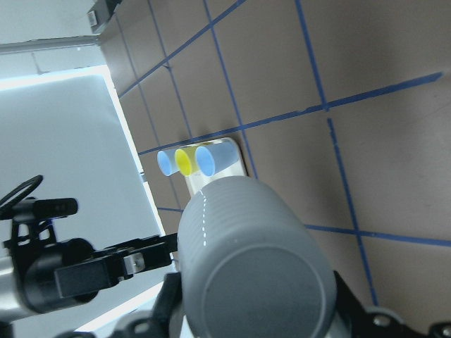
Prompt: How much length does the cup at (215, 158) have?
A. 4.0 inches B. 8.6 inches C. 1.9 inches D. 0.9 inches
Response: A.

